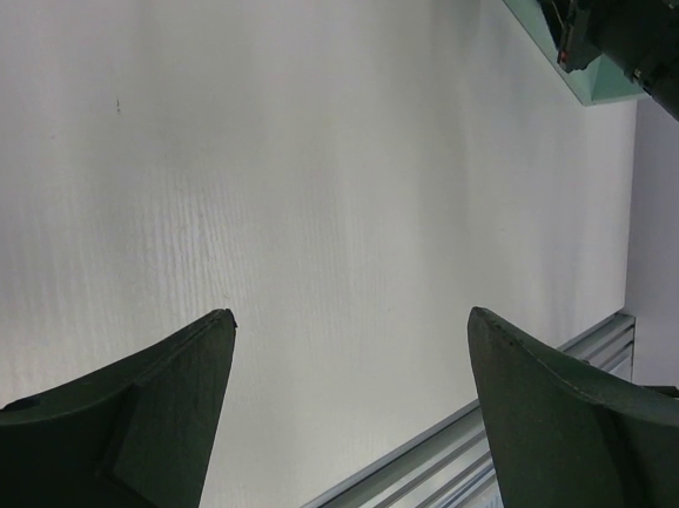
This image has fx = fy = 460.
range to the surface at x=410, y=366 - 393 mm
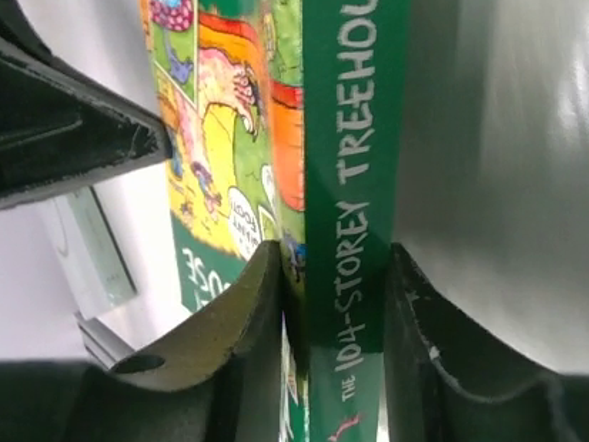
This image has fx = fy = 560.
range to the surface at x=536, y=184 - 115 mm
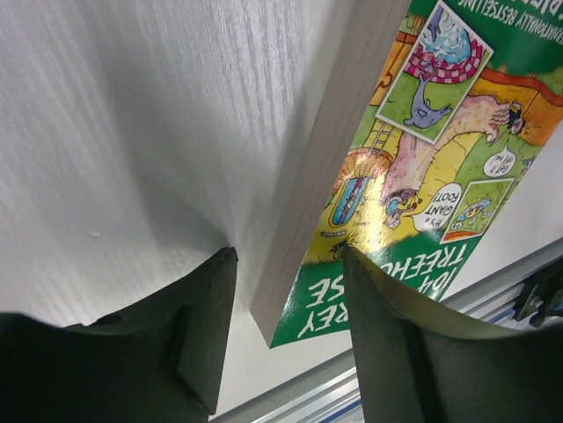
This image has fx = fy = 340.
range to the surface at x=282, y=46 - 113 mm
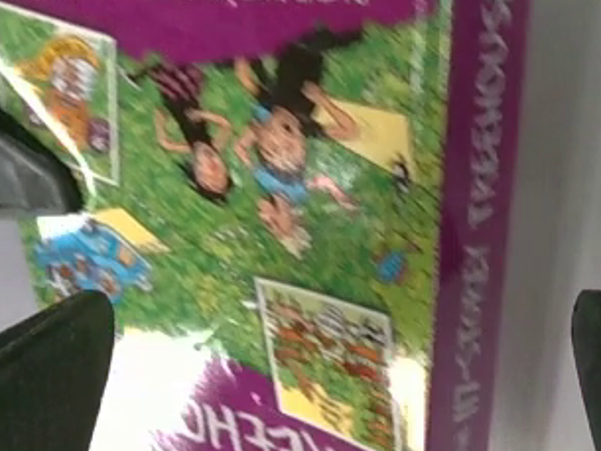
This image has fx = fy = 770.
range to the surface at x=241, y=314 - 186 mm
